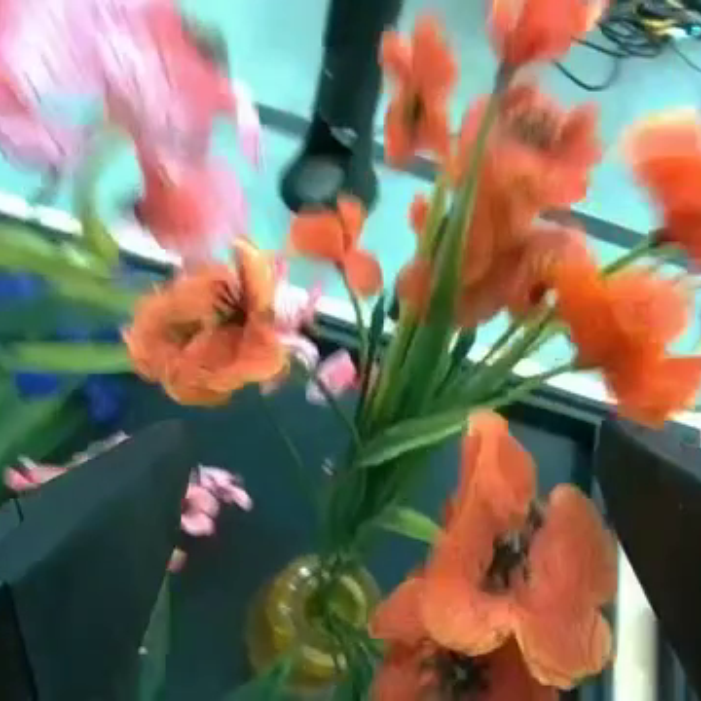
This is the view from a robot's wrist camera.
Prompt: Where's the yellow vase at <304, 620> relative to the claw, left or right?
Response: left

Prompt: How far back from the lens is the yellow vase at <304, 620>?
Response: 27.6 centimeters

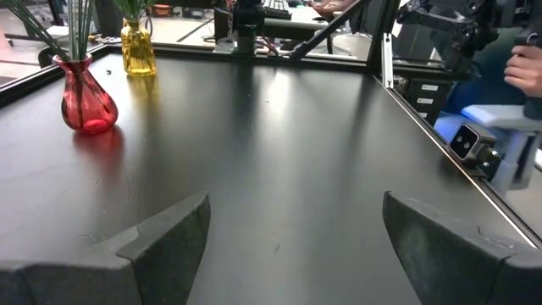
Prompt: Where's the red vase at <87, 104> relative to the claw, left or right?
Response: left

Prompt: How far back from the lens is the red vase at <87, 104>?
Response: 37.2 centimeters

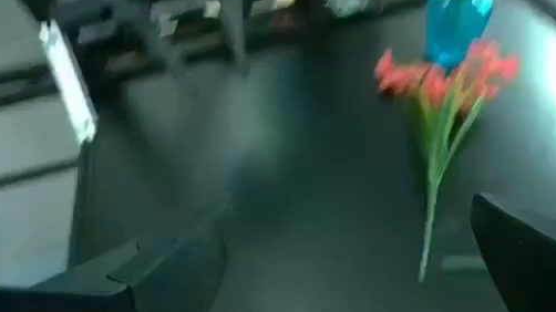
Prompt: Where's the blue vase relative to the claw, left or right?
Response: right

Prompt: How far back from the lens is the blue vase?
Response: 46.6 centimeters

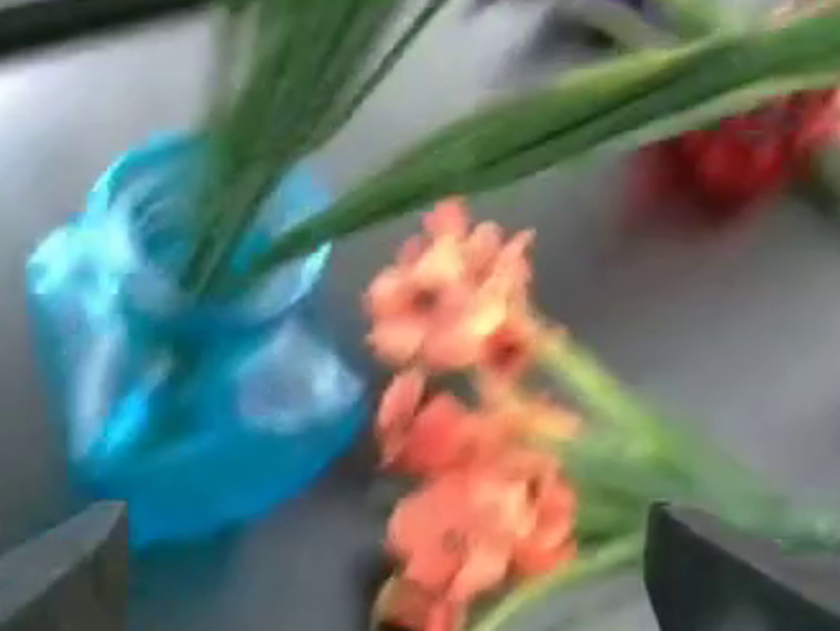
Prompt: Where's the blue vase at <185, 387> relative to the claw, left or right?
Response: left

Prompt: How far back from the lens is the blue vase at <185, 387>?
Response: 18.2 centimeters

